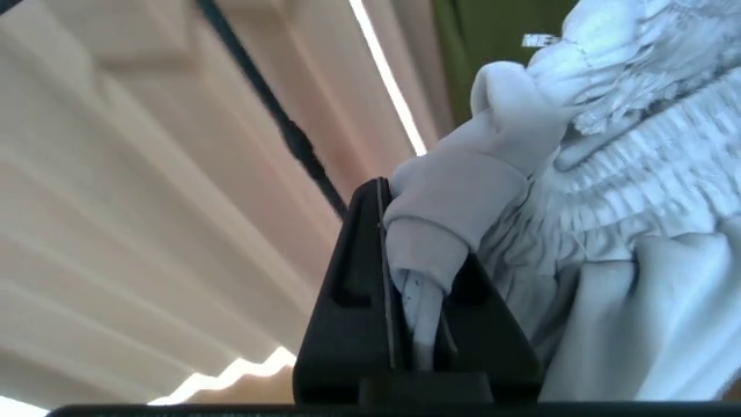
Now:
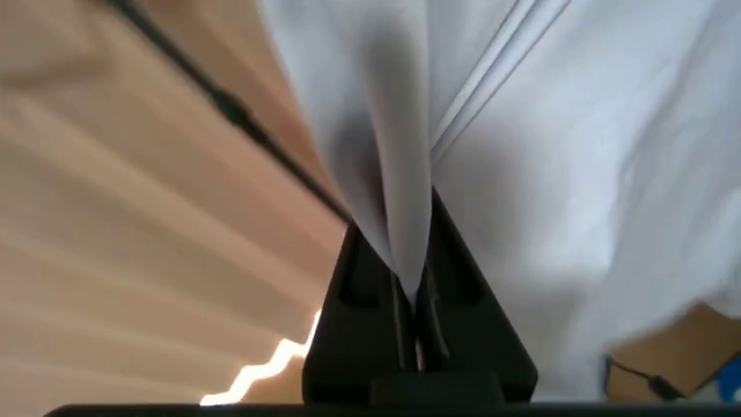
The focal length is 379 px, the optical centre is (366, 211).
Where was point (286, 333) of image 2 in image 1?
[281, 339]
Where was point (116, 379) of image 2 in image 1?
[116, 336]
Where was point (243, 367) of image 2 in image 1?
[235, 359]
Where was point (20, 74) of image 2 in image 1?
[118, 57]
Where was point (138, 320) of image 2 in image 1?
[151, 290]
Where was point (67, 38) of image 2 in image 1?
[167, 34]
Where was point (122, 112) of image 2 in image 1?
[194, 107]
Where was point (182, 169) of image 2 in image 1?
[232, 169]
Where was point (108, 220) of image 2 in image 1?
[152, 196]
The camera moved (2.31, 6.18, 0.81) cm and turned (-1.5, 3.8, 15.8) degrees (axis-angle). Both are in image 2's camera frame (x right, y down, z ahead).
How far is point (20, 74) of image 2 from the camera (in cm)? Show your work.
In image 1: (118, 57)
Lens distortion: small
With the camera's turn undone = (118, 57) rotated by (1.5, -3.8, -15.8) degrees = (41, 119)
Parallax in y = 119 - 74 = 45 px
Pixels from centre = 119 - 211 = -92 px
Depth = (focal length * move down - pixels from centre * move ahead) / parallax = (379 * 6.18 - (-92) * 0.81) / 45 = (2342.22 - (-74.52)) / 45 = 2416.74 / 45 = 53.7 cm
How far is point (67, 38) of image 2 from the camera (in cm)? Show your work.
In image 1: (167, 34)
Lens distortion: small
With the camera's turn undone = (167, 34) rotated by (1.5, -3.8, -15.8) degrees = (86, 82)
Parallax in y = 82 - 38 = 44 px
Pixels from centre = 82 - 211 = -129 px
Depth = (focal length * move down - pixels from centre * move ahead) / parallax = (379 * 6.18 - (-129) * 0.81) / 44 = (2342.22 - (-104.49)) / 44 = 2446.71 / 44 = 55.6 cm
